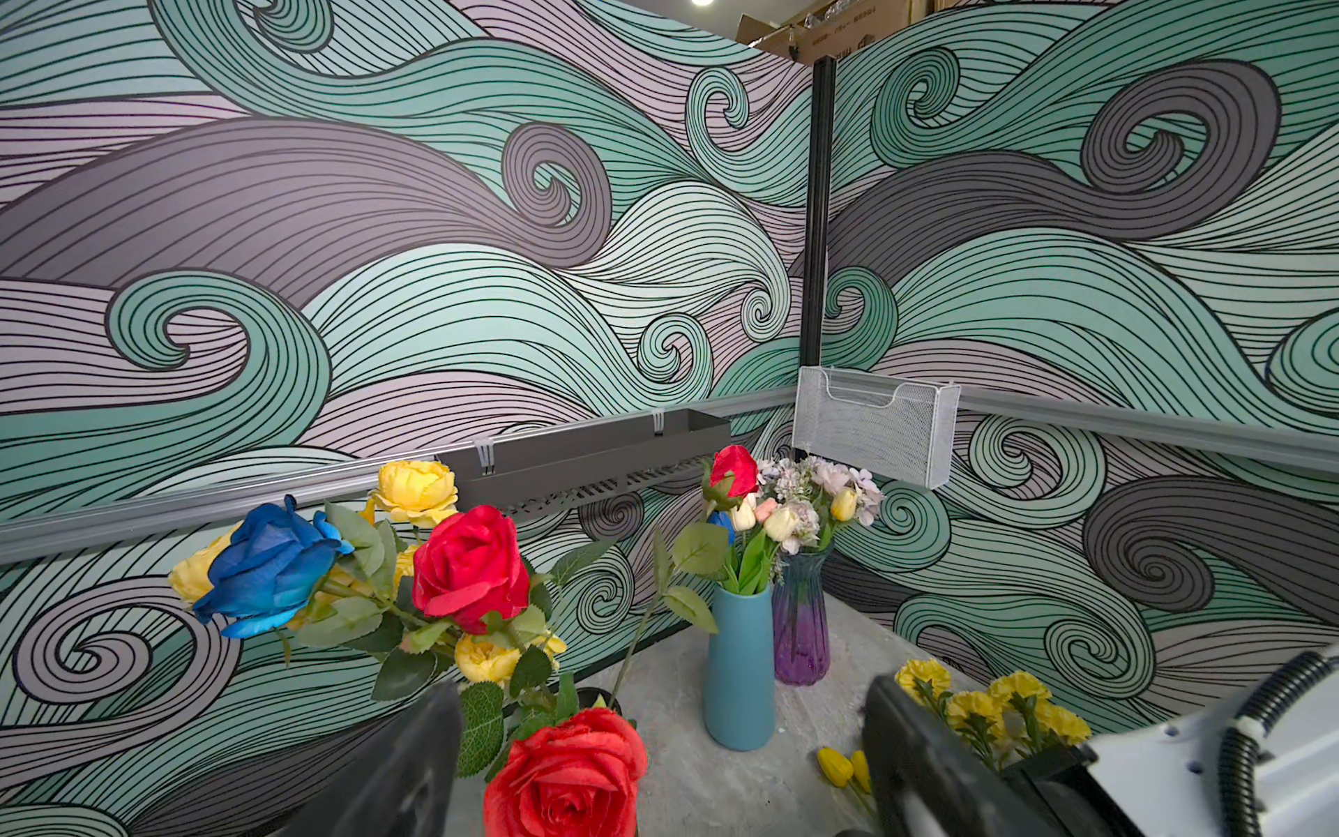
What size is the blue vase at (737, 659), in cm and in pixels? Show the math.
Actual size ≈ 21.1 cm
Edge pixels: (736, 595), (740, 751)
Apparent size = sqrt((740 - 736)^2 + (751 - 595)^2) = 156 px
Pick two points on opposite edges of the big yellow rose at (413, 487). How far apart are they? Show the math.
Actual size ≈ 4.2 cm
Edge pixels: (412, 523), (415, 461)
Apparent size = sqrt((415 - 412)^2 + (523 - 461)^2) = 62 px
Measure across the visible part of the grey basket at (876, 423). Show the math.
Actual size ≈ 26.7 cm
Edge pixels: (795, 417), (952, 437)
Apparent size = sqrt((952 - 795)^2 + (437 - 417)^2) = 158 px
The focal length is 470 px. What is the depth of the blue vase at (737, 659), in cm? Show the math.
Depth = focal length * actual size / apparent size = 470 * 21.1 / 156 = 63.6 cm
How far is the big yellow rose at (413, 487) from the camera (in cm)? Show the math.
Depth = focal length * actual size / apparent size = 470 * 4.2 / 62 = 31.8 cm
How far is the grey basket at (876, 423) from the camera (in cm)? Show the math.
Depth = focal length * actual size / apparent size = 470 * 26.7 / 158 = 79.4 cm
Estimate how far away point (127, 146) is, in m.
0.422
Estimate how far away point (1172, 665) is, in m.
0.600
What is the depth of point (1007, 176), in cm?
66.2
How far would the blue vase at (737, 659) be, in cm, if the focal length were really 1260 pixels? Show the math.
Depth = focal length * actual size / apparent size = 1260 * 21.1 / 156 = 170.4 cm
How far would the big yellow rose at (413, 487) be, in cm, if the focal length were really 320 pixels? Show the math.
Depth = focal length * actual size / apparent size = 320 * 4.2 / 62 = 21.7 cm
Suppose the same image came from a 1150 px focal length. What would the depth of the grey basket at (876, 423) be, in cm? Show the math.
Depth = focal length * actual size / apparent size = 1150 * 26.7 / 158 = 194.3 cm
